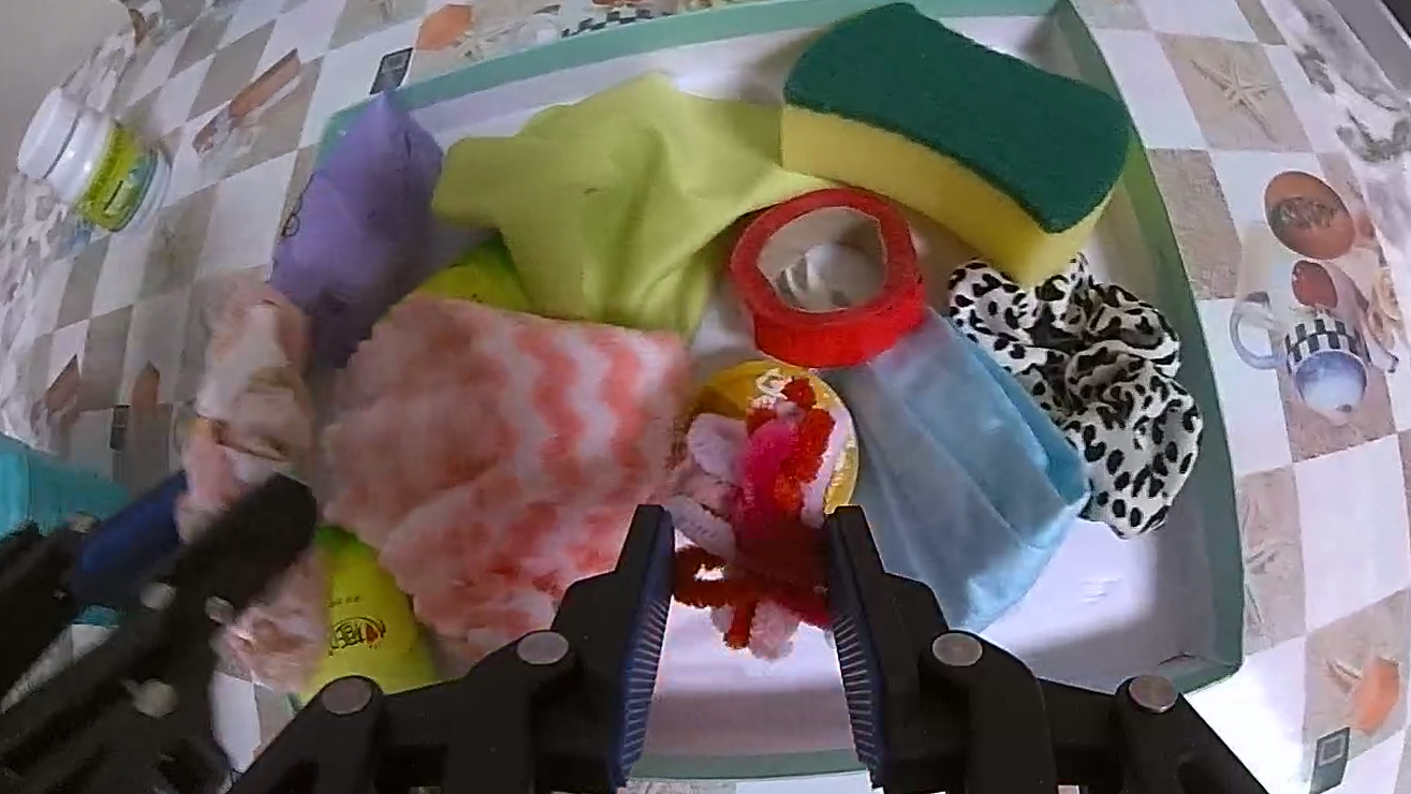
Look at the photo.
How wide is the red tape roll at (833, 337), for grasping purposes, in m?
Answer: 0.048
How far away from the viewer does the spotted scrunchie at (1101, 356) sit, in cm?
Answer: 15.5
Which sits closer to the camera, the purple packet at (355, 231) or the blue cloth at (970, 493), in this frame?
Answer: blue cloth
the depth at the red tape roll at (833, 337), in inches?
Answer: 6.6
